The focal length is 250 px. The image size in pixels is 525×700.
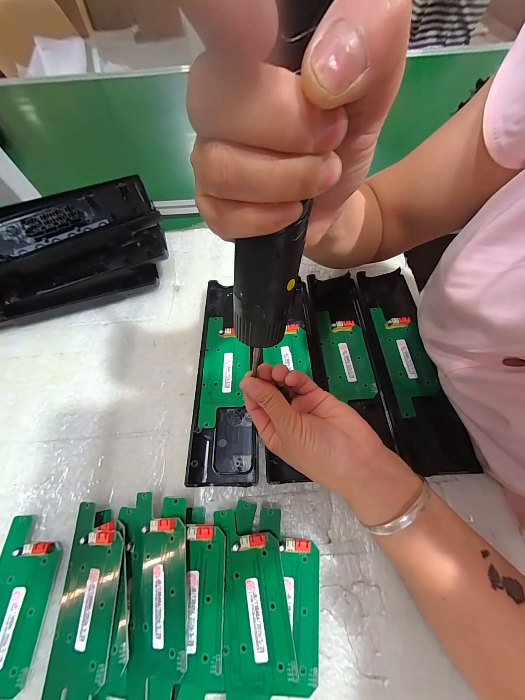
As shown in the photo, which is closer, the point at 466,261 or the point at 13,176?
the point at 466,261

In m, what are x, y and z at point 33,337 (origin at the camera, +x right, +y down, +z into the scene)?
(-0.310, -0.017, 0.335)

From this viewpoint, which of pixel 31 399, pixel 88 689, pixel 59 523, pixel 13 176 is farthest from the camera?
pixel 13 176

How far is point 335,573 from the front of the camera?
21.4 cm

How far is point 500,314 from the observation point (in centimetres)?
15.6

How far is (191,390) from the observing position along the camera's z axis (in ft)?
0.957

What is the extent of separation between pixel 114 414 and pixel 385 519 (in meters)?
0.280

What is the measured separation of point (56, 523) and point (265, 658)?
0.713 feet

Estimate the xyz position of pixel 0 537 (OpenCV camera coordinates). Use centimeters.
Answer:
(-25.0, 17.9, 23.6)

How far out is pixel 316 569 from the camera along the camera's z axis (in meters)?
0.208

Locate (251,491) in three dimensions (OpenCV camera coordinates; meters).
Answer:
(-0.011, 0.140, 0.245)

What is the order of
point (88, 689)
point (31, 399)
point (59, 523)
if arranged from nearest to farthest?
point (88, 689) → point (59, 523) → point (31, 399)

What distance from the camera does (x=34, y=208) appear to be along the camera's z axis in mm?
351

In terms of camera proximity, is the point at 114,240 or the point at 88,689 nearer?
the point at 88,689

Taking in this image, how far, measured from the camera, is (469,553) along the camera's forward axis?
0.526ft

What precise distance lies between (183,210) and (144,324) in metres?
0.248

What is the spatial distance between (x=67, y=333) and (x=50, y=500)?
0.656 feet

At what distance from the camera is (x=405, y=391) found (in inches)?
10.66

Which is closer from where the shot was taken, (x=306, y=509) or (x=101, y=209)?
(x=306, y=509)

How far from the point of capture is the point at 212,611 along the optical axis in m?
0.191

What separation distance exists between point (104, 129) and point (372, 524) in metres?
1.396

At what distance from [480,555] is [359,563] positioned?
9.5cm

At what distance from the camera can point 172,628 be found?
0.182 m
